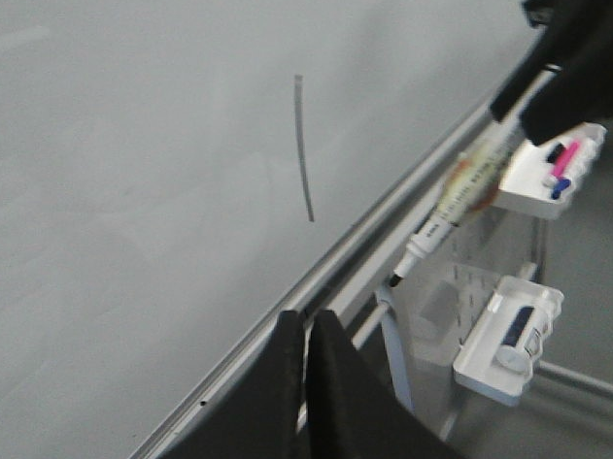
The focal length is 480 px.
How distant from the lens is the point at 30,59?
15.6 centimetres

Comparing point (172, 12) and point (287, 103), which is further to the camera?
point (287, 103)

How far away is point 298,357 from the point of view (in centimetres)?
9.0

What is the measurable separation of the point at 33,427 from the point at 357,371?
0.544 ft

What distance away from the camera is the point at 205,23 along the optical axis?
0.669ft

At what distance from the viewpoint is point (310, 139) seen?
0.937ft

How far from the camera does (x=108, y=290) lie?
203 millimetres

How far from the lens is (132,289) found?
21.2cm

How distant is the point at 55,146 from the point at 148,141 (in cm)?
3.8

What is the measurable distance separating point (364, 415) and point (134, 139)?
161 millimetres

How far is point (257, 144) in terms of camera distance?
253mm

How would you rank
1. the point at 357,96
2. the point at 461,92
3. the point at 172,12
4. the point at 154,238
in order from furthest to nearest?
the point at 461,92, the point at 357,96, the point at 154,238, the point at 172,12

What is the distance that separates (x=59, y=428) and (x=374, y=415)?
17.8 cm

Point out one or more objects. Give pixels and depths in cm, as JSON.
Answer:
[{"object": "stand", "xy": [554, 174], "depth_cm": 57.3}]

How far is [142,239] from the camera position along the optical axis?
21.1 cm

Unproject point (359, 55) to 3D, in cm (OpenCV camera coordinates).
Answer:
(3.4, -11.0, 30.1)

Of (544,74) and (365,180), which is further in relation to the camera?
(365,180)

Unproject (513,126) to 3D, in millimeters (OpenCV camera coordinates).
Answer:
(102, -51, 236)
